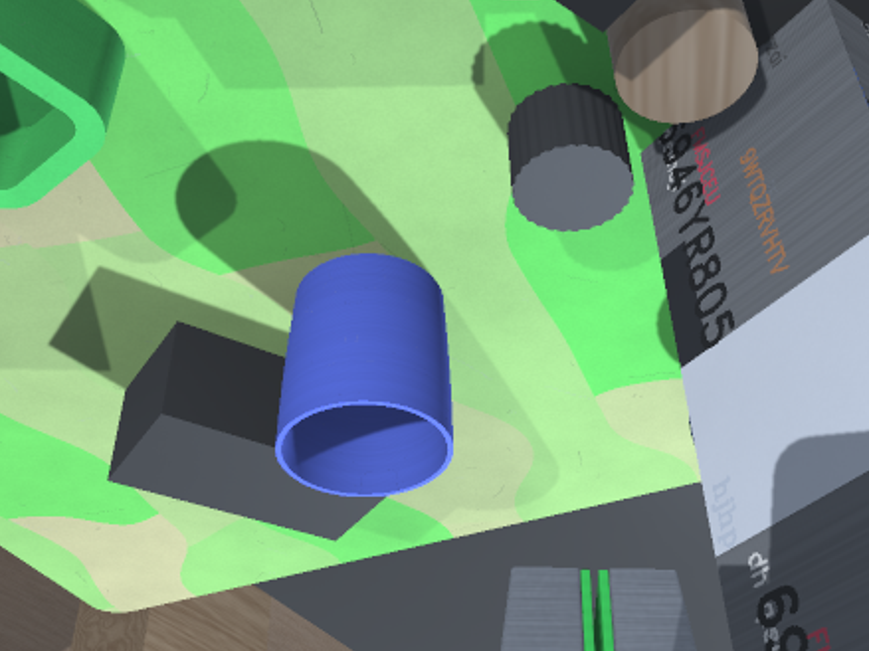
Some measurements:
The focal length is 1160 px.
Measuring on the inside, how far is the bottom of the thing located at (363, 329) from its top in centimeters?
4.5cm

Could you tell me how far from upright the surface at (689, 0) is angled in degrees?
2 degrees

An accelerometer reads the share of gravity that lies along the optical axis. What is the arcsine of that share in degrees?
39 degrees

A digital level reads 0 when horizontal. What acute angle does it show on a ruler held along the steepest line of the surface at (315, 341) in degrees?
88 degrees

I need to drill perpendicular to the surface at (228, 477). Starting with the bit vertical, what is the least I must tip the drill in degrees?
0 degrees

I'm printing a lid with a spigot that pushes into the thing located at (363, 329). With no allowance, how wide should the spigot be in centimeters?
4.0cm

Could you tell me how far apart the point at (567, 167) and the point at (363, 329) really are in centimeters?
6.8cm

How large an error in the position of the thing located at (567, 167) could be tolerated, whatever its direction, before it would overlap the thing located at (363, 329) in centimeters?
4.5cm

